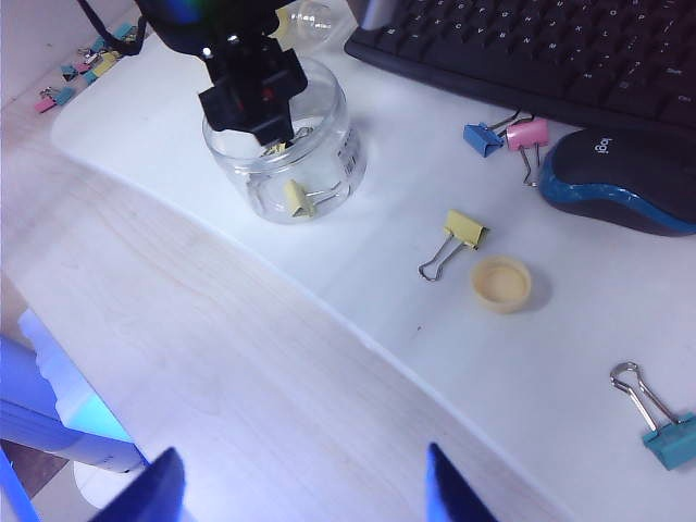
Suppose the clip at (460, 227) stays put and the gripper edges right from the camera's view. Does the gap between them shrink?
yes

If every pixel's y were replaced by height minus y, which side would the clip land on, right or left?
right

